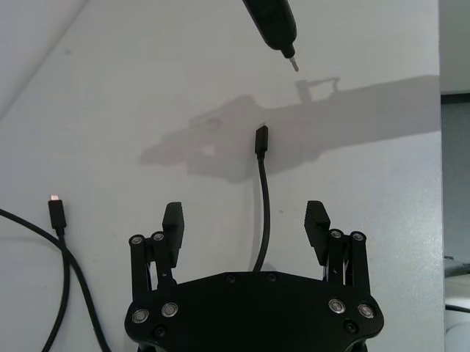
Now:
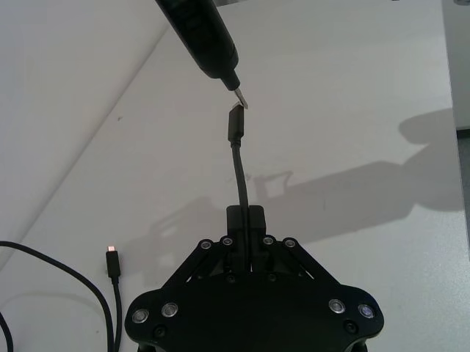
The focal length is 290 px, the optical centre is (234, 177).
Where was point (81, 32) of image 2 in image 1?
out of view
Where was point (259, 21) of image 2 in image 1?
out of view
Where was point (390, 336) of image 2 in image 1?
hidden
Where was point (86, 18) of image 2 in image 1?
out of view
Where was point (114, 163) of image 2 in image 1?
[61, 104]
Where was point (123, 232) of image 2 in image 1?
[69, 181]
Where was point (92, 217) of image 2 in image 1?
[33, 163]
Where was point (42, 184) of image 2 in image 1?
out of view
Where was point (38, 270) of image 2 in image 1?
out of view
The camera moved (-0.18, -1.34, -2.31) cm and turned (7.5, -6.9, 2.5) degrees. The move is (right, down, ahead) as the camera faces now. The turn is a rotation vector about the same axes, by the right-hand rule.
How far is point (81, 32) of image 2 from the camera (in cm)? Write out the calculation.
Same point in image 1: out of view, so can't triangulate
Depth by eye ≈ 45.4 cm
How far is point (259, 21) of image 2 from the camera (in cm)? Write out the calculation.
Same point in image 1: out of view, so can't triangulate
Depth by eye ≈ 61.1 cm
